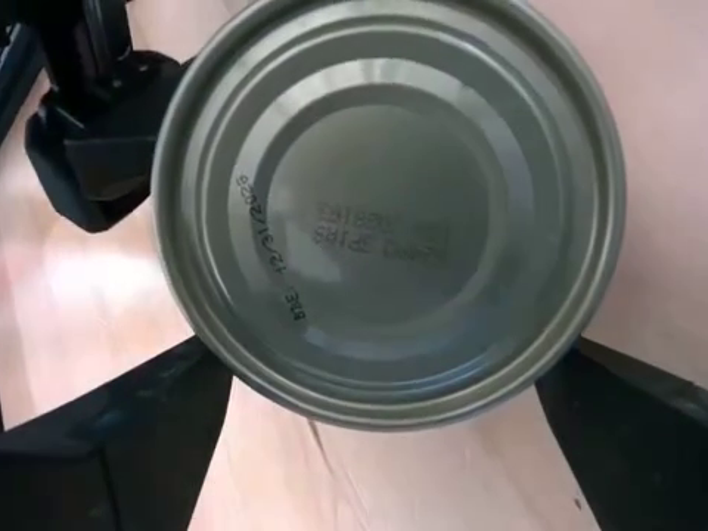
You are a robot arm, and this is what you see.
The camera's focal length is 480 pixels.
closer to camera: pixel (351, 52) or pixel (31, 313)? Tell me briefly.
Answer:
Pixel (351, 52), by the look of it.
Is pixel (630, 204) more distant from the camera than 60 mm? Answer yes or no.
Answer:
yes
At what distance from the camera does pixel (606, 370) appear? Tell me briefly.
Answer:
I'd estimate 86 mm.
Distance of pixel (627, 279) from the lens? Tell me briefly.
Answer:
About 105 mm.
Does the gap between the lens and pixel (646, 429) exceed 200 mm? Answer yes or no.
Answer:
no
